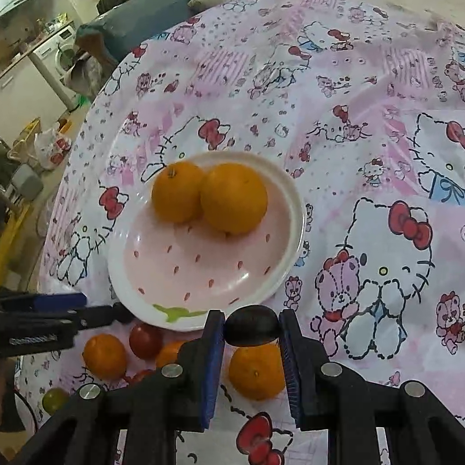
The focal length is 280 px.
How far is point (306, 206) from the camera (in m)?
0.254
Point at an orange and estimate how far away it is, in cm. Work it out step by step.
Location: (234, 196)
Edge pixels: (234, 163), (234, 234)
Span in pixels = 234 - 163 = 71 px
Real span ~ 6.4 cm
Distance from the camera = focal length * real span / span in pixels = 280 * 6.4 / 71 = 25.2 cm
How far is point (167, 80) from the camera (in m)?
0.406
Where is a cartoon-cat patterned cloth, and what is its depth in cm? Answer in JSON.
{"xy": [445, 159], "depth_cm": 23.1}
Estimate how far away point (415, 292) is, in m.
0.184
